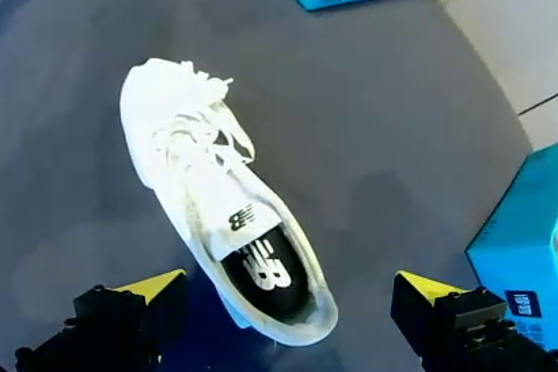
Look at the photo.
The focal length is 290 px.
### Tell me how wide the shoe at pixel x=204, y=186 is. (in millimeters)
around 70 millimeters

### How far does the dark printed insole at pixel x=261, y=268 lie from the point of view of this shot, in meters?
around 0.236 meters

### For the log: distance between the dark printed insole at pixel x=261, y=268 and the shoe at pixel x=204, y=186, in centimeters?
around 9.2 centimeters

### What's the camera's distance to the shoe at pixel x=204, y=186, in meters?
around 0.190 meters

